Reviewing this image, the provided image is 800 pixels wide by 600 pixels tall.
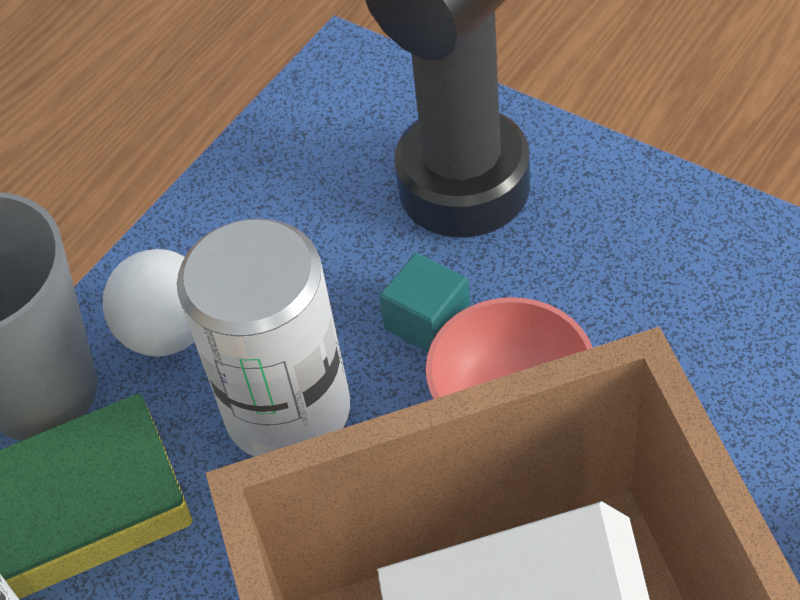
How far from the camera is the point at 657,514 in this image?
25.11 inches

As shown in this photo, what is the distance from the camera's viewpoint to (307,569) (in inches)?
24.88

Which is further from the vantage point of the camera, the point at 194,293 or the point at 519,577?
the point at 194,293

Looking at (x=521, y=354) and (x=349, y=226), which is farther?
(x=349, y=226)

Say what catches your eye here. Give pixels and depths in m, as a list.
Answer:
- can (265, 333): 0.608 m
- cube (422, 300): 0.714 m

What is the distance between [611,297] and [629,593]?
0.281 m

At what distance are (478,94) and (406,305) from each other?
11.4cm

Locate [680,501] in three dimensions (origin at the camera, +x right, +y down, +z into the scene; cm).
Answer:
(12.0, 8.6, 59.3)

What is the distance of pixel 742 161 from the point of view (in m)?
1.655

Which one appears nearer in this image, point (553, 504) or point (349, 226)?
point (553, 504)

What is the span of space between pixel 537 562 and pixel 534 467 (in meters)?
0.128

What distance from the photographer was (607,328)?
0.735 metres

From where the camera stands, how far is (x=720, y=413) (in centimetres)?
69.9

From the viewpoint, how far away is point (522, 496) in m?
0.643

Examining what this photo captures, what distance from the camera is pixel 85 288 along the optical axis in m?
0.781

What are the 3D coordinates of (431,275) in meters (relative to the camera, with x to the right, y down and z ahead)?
(0.016, -0.013, 0.723)

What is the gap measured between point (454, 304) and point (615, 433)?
0.436 ft

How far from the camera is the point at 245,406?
658mm
